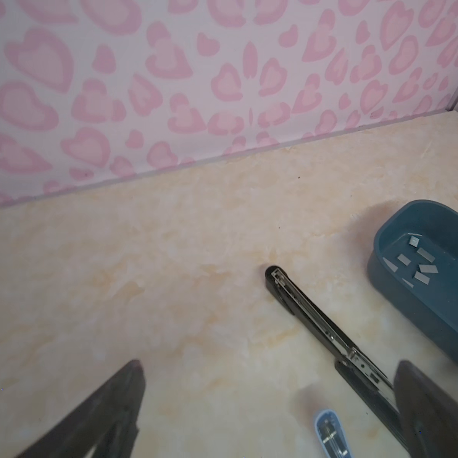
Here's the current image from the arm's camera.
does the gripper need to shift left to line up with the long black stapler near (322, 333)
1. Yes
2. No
2
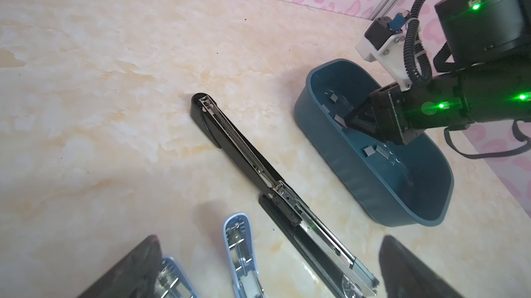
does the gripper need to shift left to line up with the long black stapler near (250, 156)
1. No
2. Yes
2
